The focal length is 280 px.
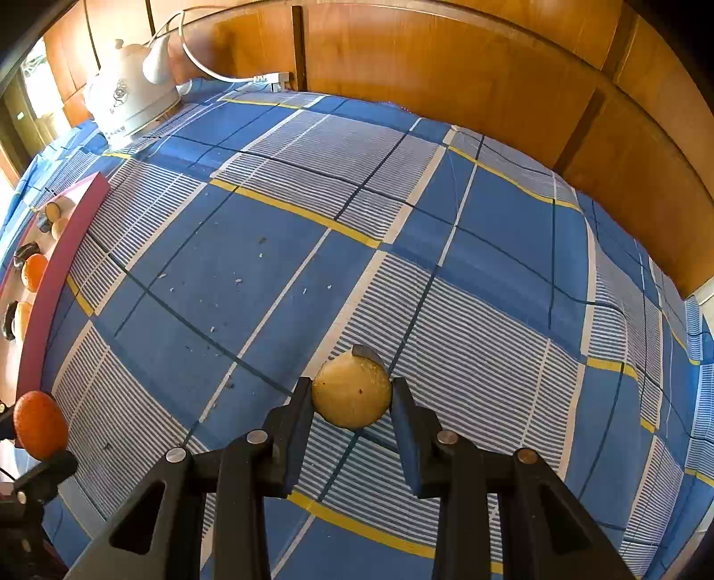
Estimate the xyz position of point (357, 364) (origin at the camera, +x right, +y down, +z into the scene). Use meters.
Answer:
(0.002, 0.022, 0.112)

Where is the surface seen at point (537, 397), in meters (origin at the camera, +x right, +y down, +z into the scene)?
(0.118, 0.055, 0.139)

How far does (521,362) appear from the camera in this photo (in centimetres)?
15.0

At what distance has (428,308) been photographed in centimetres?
16.2

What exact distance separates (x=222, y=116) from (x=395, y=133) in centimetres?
22.5

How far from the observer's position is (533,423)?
133 millimetres

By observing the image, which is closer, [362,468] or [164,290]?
[362,468]

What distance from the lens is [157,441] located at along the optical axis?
0.117 meters

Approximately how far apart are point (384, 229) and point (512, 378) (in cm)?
13.1

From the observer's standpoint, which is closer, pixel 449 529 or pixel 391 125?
pixel 449 529

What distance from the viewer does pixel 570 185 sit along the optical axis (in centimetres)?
25.2

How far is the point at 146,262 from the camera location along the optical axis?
0.551ft

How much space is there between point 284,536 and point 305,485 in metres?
0.034

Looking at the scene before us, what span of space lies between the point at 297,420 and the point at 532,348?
0.154 meters

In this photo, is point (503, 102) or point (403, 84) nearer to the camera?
point (503, 102)

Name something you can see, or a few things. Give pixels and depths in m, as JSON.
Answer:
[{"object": "small yellow fruit", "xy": [350, 389], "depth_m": 0.108}]

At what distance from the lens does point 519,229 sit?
7.66 inches

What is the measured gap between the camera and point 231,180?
0.674 ft
